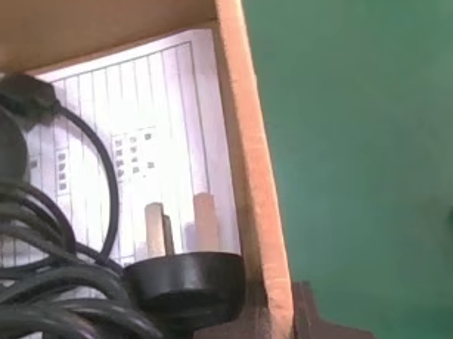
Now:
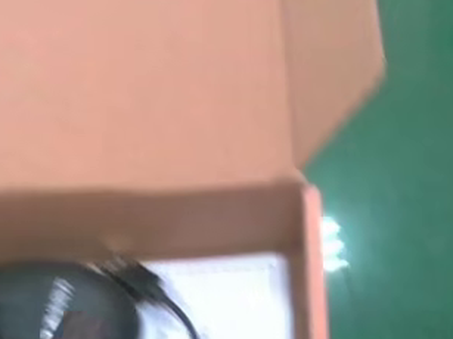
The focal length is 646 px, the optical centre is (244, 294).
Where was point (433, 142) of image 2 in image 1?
[315, 109]
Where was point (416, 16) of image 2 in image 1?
out of view
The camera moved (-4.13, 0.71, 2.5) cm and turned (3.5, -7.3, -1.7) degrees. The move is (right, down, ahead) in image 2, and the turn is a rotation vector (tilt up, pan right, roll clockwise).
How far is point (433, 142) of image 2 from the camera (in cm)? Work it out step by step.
Match in image 1: (315, 109)
Lens distortion: small
With the camera's turn undone = (315, 109) rotated by (-3.5, 7.3, 1.7) degrees = (403, 151)
Parallax in x = 403 - 433 = -30 px
Pixels from centre = 403 - 244 = 159 px
Depth = (focal length × move right - pixels from centre × move ahead) / parallax = (646 × (-4.13) - 159 × 2.5) / (-30) = (-2667.98 - 397.5) / (-30) = -3065.48 / (-30) = 102.2 cm
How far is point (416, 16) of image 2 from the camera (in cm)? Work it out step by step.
Match in image 1: out of view, so can't triangulate
Depth ≈ 110.5 cm
